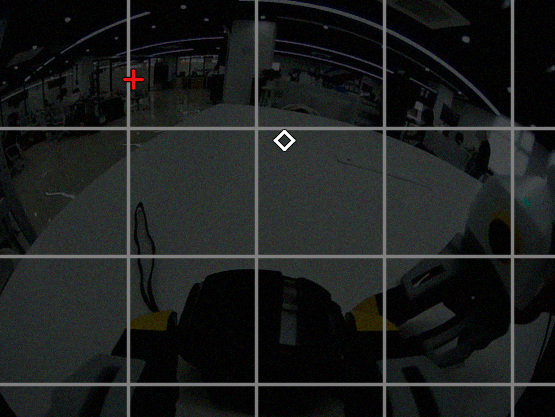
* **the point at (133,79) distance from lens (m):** 3.90
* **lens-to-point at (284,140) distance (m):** 0.51
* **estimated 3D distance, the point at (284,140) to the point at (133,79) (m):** 6.14
